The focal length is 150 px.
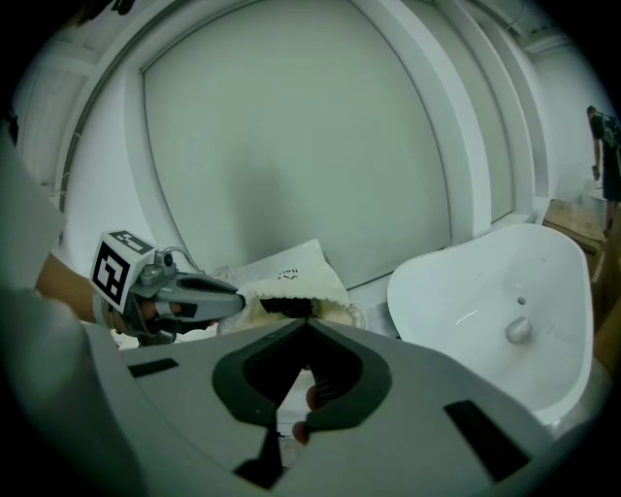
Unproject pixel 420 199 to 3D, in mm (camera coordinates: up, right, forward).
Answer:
(259, 596, 664)

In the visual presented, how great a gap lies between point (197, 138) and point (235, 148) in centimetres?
24.4

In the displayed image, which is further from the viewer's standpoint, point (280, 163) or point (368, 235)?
point (368, 235)

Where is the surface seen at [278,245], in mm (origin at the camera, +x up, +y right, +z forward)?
(11, -158, 725)

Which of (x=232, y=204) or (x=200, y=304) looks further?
(x=232, y=204)

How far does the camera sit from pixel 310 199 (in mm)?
659

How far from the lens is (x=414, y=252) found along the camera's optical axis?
76.3cm

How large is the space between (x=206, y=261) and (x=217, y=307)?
2.567ft

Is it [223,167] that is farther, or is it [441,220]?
[441,220]

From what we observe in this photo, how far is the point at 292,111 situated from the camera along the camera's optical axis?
0.52 metres

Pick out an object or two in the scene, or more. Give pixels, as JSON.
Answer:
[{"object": "hair dryer", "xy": [286, 307]}]

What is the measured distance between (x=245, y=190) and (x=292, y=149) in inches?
11.36

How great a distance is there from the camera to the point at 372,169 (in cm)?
61.8

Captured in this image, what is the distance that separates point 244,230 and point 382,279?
79.7cm

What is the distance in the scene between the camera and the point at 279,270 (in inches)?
22.92

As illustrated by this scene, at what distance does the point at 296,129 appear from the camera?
21.76 inches

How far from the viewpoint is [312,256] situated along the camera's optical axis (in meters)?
0.55

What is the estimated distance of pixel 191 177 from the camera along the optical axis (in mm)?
598
